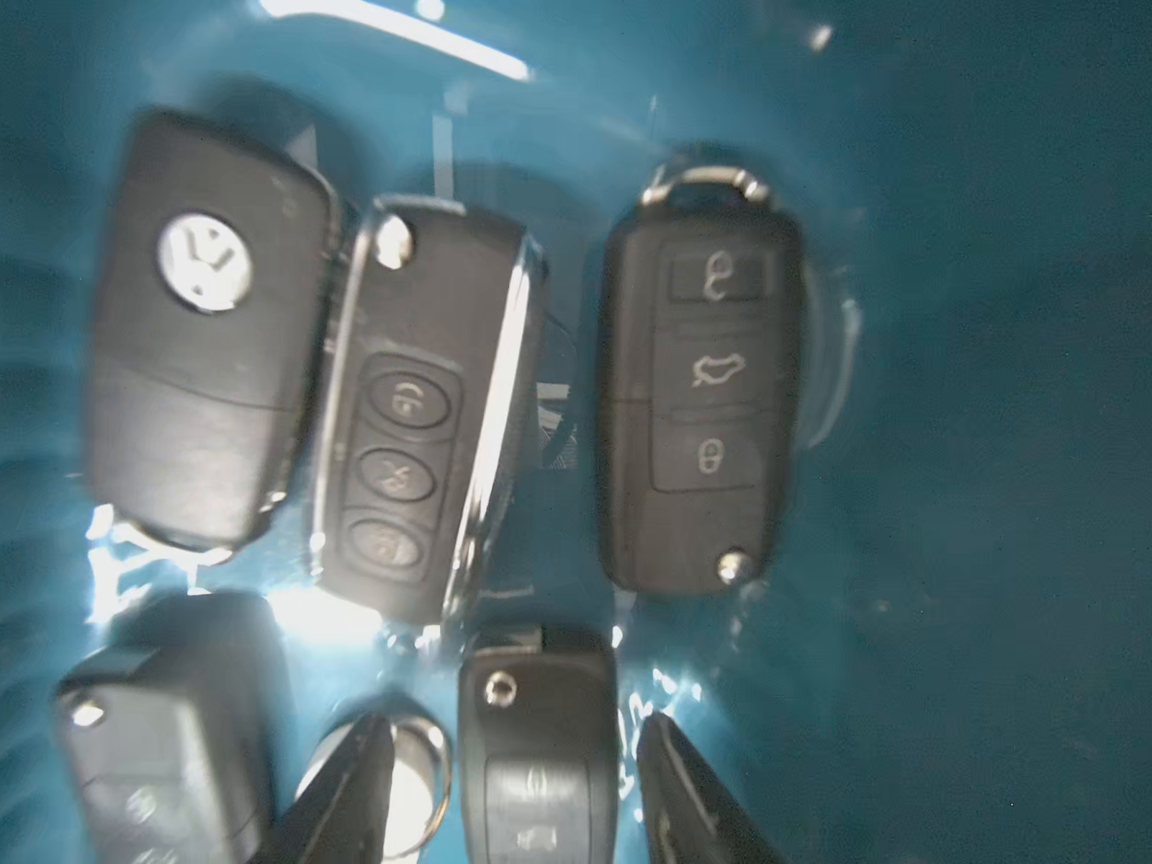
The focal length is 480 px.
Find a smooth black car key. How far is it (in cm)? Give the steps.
Position in the image: (541, 757)
Opposite edges: (459, 743), (618, 743)
Span in the image = 618 - 459 = 159 px
Real span ~ 3.4 cm
Depth = focal length * real span / span in the image = 480 * 3.4 / 159 = 10.3 cm
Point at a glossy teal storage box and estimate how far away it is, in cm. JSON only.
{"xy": [1037, 372], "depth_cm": 6.5}
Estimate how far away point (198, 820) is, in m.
0.10
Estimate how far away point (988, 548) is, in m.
0.07
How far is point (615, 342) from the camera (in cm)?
8.1
